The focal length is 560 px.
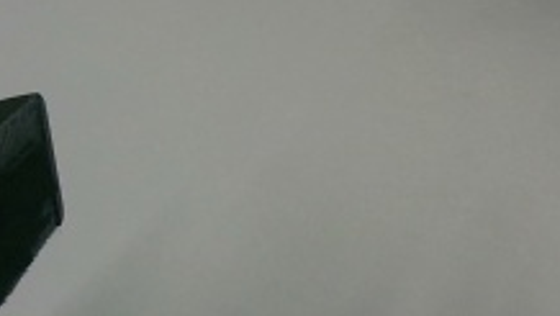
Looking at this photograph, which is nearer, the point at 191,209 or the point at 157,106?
the point at 191,209

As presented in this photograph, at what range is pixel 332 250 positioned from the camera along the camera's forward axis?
0.530 feet

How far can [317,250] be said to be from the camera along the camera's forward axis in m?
0.16

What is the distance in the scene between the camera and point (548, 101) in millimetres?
204

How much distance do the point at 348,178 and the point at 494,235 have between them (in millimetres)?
48

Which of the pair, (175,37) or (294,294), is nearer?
(294,294)

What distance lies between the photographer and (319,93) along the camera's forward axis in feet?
0.71

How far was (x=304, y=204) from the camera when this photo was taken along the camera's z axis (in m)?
0.18

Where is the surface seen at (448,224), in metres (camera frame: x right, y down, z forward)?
(0.050, 0.020, 0.165)

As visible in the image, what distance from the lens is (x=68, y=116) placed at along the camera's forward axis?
8.54 inches

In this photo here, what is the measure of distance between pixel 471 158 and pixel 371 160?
0.110ft

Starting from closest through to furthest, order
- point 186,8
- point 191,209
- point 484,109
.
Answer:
point 191,209
point 484,109
point 186,8

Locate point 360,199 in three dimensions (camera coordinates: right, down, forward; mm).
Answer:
(25, 13, 176)

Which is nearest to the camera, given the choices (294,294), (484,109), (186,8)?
(294,294)

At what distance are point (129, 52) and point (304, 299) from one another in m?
0.15

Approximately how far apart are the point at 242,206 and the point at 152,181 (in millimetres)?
34

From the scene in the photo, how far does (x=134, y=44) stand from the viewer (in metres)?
0.26

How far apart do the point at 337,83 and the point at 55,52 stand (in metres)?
0.13

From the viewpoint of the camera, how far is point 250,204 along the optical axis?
0.18 m

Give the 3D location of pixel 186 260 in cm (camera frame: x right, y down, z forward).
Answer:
(-2.7, 2.9, 16.2)

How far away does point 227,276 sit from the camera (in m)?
0.16

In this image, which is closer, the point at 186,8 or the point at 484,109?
the point at 484,109

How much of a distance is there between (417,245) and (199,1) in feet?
0.59
